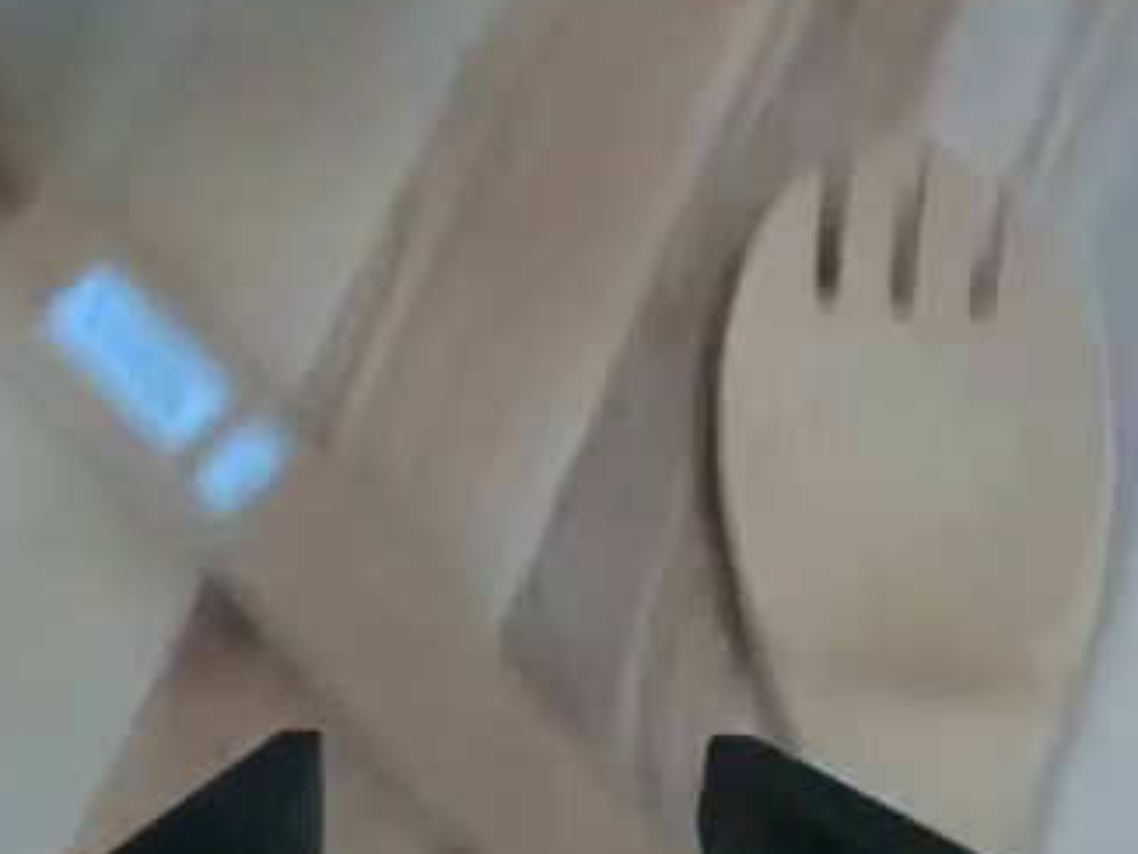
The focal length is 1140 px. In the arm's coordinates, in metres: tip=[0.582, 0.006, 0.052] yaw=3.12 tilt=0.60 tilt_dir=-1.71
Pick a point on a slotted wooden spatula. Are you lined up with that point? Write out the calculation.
Slotted wooden spatula: at (912, 421)
Where the gripper would land, going straight down: (448, 804)
Error right in the image ~ 0.075 m
Error up in the image ~ 0.062 m
Image right, in the arm's axes = (cos(yaw), sin(yaw)) = (cos(3.12), sin(3.12)) = (-1.000, 0.022)
Image up, in the arm's axes = (-sin(yaw), cos(yaw)) = (-0.022, -1.000)
Move = error right * image right + error up * image up = 0.075 * (-1.000, 0.022) + 0.062 * (-0.022, -1.000) = (-0.076, -0.060) m
New position = tip + move = (0.582, 0.006) + (-0.076, -0.060) = (0.506, -0.054) m
Length of the move = sqrt((-0.076)**2 + (-0.060)**2) = 0.097 m
Lined up (within 0.02 m)? 0.097 >= 0.02, so no
